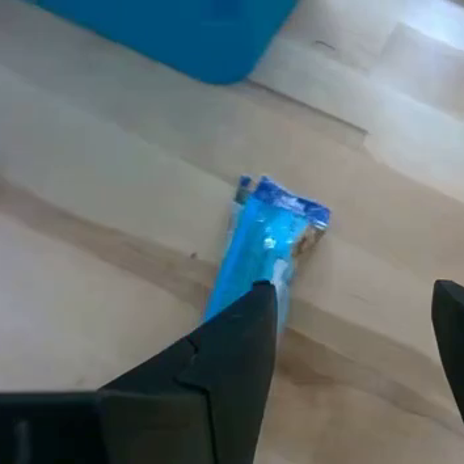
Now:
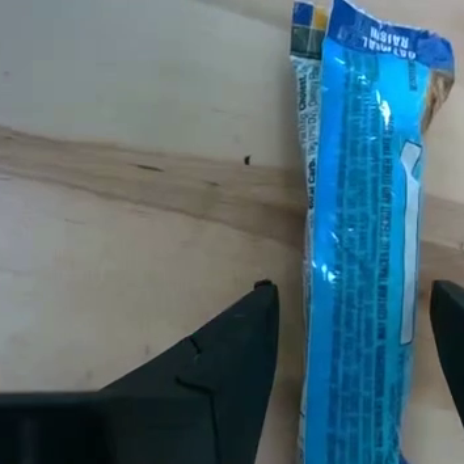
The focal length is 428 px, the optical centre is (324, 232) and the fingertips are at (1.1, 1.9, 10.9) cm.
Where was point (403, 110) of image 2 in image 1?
[281, 240]
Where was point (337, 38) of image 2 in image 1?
[259, 197]
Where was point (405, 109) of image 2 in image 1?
[283, 240]
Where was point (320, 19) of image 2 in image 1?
[253, 185]
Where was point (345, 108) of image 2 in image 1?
[248, 232]
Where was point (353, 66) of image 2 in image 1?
[261, 212]
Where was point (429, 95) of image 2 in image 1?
[301, 235]
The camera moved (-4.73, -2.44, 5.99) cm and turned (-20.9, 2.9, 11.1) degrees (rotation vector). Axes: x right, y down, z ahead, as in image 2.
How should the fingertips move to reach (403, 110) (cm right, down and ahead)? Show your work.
Same point in image 1: (281, 240)
Lens distortion: small
Corrected for the turn = (281, 240) rotated by (20.9, -2.9, -11.1) degrees = (242, 89)
Disparity in x = 242 - 403 = -161 px
Pixels from centre = 242 - 324 = -82 px
Depth = (focal length × move right - pixels from centre × move ahead) / disparity = (428 × (-4.73) - (-82) × 5.99) / (-161) = (-2024.44 - (-491.18)) / (-161) = -1533.26 / (-161) = 9.5 cm
Right of the camera = (x - centre x) × depth / focal length = (403 - 324) × 9.5 / 428 = 1.8 cm
Down from the camera = (y - centre y) × depth / focal length = (110 - 232) × 9.5 / 428 = -2.7 cm
Offset = (right, down, depth) - fingertips = (1.8, -2.7, 9.5) - (1.1, 1.9, 10.9) = (0.7, -4.6, -1.4) cm
Between the fingers? no
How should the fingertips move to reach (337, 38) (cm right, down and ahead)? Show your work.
Same point in image 1: (259, 197)
Lens distortion: small
Corrected for the turn = (259, 197) rotated by (20.9, -2.9, -11.1) degrees = (207, 45)
Disparity in x = 207 - 337 = -130 px
Pixels from centre = 207 - 324 = -117 px
Depth = (focal length × move right - pixels from centre × move ahead) / disparity = (428 × (-4.73) - (-117) × 5.99) / (-130) = (-2024.44 - (-700.83)) / (-130) = -1323.61 / (-130) = 10.2 cm
Right of the camera = (x - centre x) × depth / focal length = (337 - 324) × 10.2 / 428 = 0.3 cm
Down from the camera = (y - centre y) × depth / focal length = (38 - 232) × 10.2 / 428 = -4.6 cm
Offset = (right, down, depth) - fingertips = (0.3, -4.6, 10.2) - (1.1, 1.9, 10.9) = (-0.8, -6.5, -0.7) cm
Between the fingers? no
